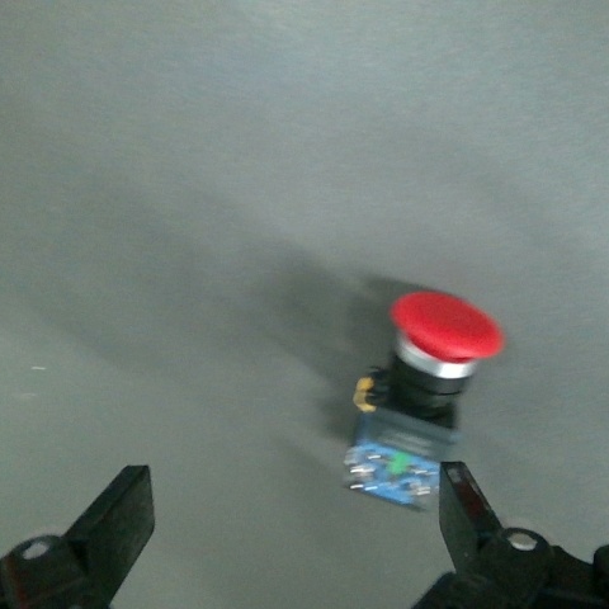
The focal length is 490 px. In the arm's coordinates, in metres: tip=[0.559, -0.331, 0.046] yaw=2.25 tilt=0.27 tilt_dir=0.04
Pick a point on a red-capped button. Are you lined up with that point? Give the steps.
Red-capped button: at (442, 324)
Where the gripper would land: (323, 421)
Error right in the image ≈ 0.046 m
Error up in the image ≈ 0.053 m
Image right, in the arm's axes = (cos(yaw), sin(yaw)) = (cos(2.25), sin(2.25)) = (-0.628, 0.778)
Image up, in the arm's axes = (-sin(yaw), cos(yaw)) = (-0.778, -0.628)
Move = error right * image right + error up * image up = 0.046 * (-0.628, 0.778) + 0.053 * (-0.778, -0.628) = (-0.070, 0.003) m
Target = tip + move = (0.559, -0.331) + (-0.070, 0.003) = (0.489, -0.328) m
Length of the move = sqrt((-0.070)^2 + 0.003^2) = 0.070 m
Lined up (within 0.02 m)? 0.070 >= 0.02, so no
